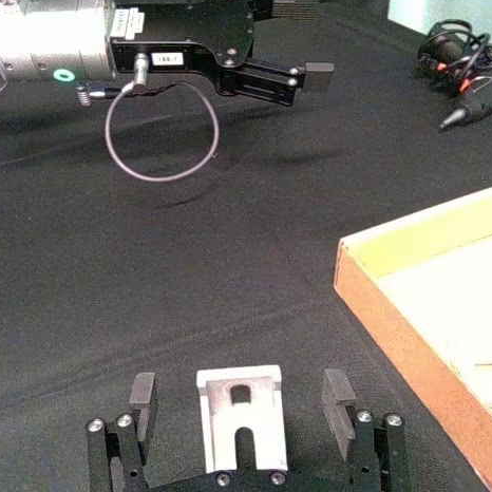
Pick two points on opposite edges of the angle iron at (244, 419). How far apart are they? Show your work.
Actual size ≈ 3.5 cm
Edges: (201, 423), (283, 417)
Apparent size = sqrt((283 - 201)^2 + (423 - 417)^2) = 82 px
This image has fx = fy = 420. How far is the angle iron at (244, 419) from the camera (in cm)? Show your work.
Depth = focal length * actual size / apparent size = 420 * 3.5 / 82 = 17.9 cm
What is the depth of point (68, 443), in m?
0.20
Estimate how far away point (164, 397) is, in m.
0.21
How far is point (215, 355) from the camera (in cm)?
23.0
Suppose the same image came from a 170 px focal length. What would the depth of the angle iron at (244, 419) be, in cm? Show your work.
Depth = focal length * actual size / apparent size = 170 * 3.5 / 82 = 7.3 cm
